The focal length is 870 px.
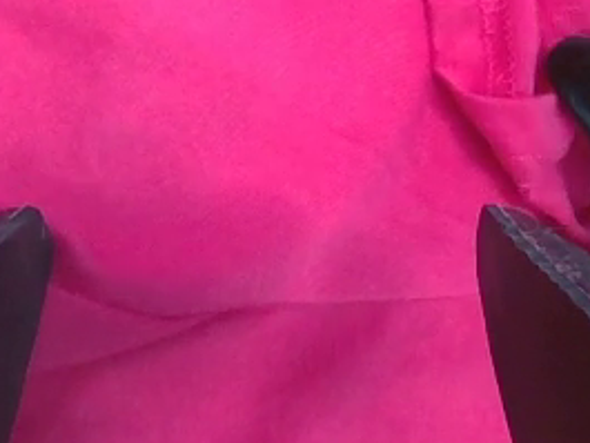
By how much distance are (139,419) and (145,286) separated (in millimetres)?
27

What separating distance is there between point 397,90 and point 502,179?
0.128ft

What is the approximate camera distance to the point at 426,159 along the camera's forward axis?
212 mm

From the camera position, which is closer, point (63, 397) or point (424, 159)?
point (63, 397)

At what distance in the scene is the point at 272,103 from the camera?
7.30 inches

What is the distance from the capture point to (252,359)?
0.186 m

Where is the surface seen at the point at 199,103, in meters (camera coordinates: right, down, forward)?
(-0.019, -0.024, 0.175)

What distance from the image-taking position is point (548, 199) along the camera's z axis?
220mm

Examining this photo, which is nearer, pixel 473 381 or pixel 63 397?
pixel 63 397

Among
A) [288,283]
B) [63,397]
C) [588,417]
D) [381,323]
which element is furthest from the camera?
[381,323]

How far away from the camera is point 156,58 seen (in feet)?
0.551

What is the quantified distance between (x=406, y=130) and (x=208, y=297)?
0.066 m

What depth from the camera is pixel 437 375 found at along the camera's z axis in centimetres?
21.6

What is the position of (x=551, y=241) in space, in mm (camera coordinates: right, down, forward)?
(36, 3, 124)

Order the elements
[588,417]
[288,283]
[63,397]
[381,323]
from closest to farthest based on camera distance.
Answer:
[588,417] < [63,397] < [288,283] < [381,323]

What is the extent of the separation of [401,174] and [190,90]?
5.9 centimetres

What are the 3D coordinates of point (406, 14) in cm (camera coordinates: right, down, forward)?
(2.7, -5.0, 20.8)

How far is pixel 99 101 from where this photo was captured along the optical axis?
0.163 metres

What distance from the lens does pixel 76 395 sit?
0.548 feet

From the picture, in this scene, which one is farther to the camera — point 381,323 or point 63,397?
point 381,323

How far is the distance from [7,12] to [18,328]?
56 mm

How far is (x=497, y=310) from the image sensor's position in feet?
0.458

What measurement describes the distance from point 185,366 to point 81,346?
0.080 feet
